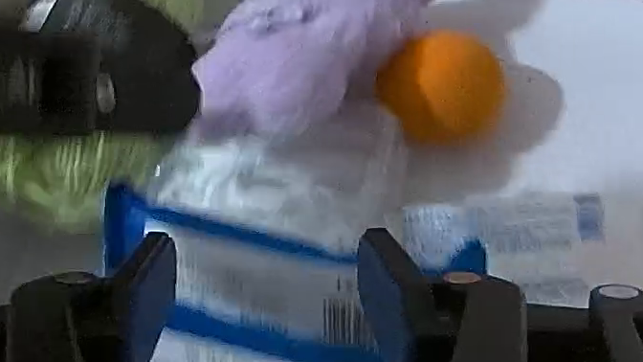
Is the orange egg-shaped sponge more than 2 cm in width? Yes
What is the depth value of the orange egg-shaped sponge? Roughly 22.6 cm
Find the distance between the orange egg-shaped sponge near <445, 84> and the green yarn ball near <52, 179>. Roughly 13.8 cm
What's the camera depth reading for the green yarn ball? Roughly 24.0 cm
